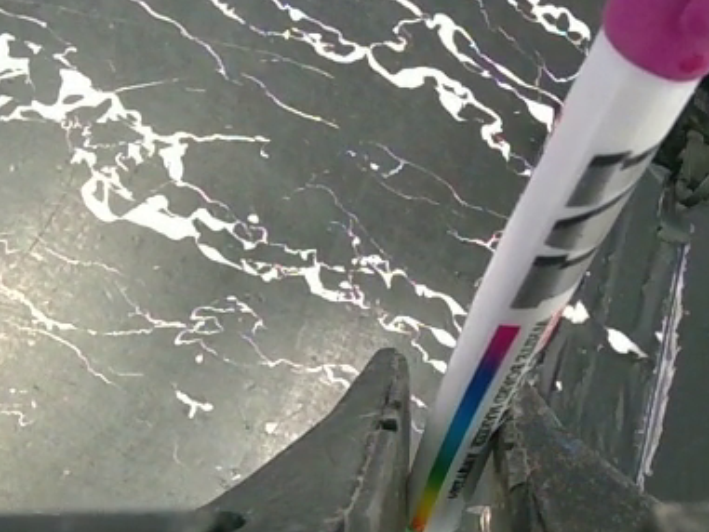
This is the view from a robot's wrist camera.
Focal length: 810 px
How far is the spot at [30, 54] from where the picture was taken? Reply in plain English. From where the picture was taken, the spot at [30, 54] is about 37.8 centimeters away.
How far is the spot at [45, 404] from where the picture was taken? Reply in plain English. From where the picture was taken, the spot at [45, 404] is about 33.2 centimeters away.
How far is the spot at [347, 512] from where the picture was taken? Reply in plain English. From where the picture was taken, the spot at [347, 512] is about 7.7 centimeters away.
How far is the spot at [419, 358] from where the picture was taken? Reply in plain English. From where the picture was taken, the spot at [419, 358] is about 39.6 centimeters away.
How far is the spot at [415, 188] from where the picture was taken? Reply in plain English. From where the picture was taken, the spot at [415, 188] is about 42.8 centimeters away.
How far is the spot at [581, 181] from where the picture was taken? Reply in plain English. From where the picture was taken, the spot at [581, 181] is about 7.3 centimeters away.
